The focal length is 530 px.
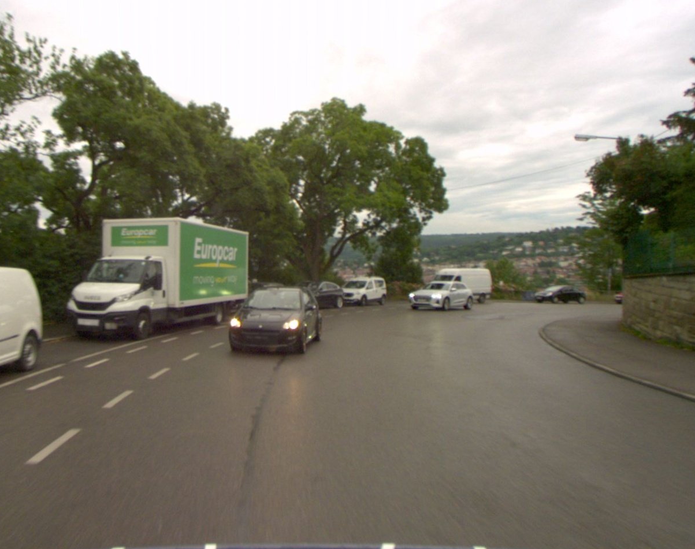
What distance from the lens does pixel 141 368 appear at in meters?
9.38

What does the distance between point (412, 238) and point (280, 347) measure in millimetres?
28688

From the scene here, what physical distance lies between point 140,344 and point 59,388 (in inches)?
205

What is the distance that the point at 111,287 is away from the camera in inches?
494

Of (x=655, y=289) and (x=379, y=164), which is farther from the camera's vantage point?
(x=379, y=164)

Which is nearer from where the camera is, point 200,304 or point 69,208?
point 200,304

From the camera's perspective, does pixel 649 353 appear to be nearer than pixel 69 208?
Yes

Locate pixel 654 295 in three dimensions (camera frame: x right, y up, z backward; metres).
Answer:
(7.90, -0.59, -17.02)

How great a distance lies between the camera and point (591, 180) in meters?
20.0

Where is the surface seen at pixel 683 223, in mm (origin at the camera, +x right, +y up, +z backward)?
(8734, 1394, -17433)

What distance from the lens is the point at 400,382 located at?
10216 millimetres

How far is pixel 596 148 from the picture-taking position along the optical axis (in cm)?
2770

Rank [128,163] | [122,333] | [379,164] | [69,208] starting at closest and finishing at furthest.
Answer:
1. [122,333]
2. [128,163]
3. [69,208]
4. [379,164]

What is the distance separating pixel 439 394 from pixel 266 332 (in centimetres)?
413

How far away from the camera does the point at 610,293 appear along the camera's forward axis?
61.3 m

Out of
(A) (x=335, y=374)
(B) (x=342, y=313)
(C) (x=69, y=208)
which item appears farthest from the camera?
(B) (x=342, y=313)

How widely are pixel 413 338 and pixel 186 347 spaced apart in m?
8.83

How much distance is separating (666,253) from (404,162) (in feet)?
66.2

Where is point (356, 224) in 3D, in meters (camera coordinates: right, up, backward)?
(0.11, 2.86, -31.48)

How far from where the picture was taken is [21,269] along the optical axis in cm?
1469

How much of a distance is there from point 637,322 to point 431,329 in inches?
274

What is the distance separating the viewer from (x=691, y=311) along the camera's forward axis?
14.5 metres

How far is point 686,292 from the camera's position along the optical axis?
1475 cm
